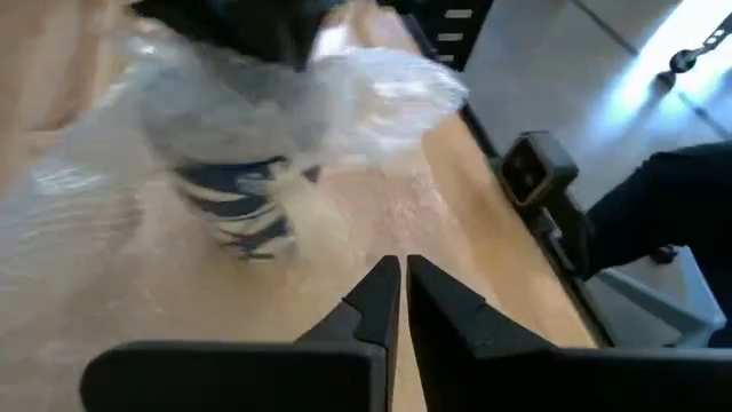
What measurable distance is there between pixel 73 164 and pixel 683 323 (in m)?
1.24

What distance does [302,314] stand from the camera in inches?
9.03

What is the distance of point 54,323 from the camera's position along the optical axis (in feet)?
0.67

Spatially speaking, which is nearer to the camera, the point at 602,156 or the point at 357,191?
the point at 357,191

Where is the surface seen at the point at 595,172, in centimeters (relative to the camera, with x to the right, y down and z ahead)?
(84.8, -14.1, 137.9)

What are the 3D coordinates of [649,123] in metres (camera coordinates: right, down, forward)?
(1.231, -0.381, 1.611)

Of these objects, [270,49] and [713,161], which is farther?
[713,161]

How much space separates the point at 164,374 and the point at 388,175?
0.905ft

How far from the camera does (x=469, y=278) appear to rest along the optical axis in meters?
0.26

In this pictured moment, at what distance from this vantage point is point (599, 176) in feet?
4.48

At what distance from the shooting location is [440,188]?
1.009ft

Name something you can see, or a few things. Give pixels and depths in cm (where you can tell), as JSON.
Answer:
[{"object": "mug", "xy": [244, 206]}, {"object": "wooden table", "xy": [480, 219], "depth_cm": 29.4}]

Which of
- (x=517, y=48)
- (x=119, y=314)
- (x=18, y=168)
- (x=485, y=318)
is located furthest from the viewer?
(x=517, y=48)

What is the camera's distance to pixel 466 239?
0.28m

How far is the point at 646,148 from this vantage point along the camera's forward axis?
1.51 meters

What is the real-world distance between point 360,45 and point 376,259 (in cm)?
26.8

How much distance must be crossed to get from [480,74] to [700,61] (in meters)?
1.24

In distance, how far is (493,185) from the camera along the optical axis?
0.32 metres
